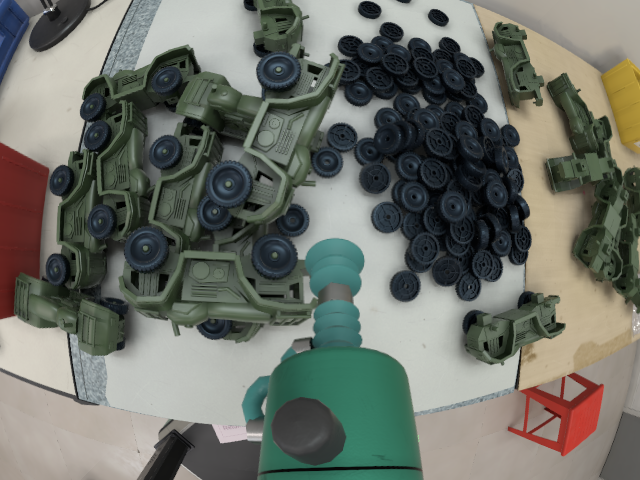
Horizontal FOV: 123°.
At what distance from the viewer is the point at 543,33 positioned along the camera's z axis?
20.20 inches

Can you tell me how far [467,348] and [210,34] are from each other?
2.039 ft

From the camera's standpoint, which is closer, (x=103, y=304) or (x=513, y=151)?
(x=103, y=304)

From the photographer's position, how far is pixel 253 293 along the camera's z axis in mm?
239

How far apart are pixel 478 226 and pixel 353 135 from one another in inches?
8.13

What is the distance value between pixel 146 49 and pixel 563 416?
1859 millimetres

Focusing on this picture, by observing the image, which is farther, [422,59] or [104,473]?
[104,473]

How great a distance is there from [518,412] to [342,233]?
171.6cm

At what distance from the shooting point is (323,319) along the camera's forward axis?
0.304ft

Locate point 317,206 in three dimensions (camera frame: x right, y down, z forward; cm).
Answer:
(-0.3, -4.3, 37.9)

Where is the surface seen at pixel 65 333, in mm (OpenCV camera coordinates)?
(-382, 140, 319)

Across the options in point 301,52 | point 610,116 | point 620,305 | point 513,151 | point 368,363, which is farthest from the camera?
point 610,116

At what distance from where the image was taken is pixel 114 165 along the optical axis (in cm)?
30.3

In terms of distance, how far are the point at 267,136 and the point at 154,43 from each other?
1.136ft

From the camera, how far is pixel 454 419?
3.915ft

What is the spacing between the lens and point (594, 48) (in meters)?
0.478

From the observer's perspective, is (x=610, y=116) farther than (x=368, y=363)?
Yes

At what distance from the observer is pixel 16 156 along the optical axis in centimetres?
24.8

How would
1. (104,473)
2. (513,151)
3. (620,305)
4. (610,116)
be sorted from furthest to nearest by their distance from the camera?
(104,473) > (610,116) > (620,305) > (513,151)

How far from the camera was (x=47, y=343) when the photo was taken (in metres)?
0.311

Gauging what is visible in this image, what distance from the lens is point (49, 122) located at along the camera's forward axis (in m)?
0.336

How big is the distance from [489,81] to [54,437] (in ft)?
7.592

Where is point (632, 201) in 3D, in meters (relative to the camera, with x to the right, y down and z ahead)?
(0.765, -0.094, 0.439)
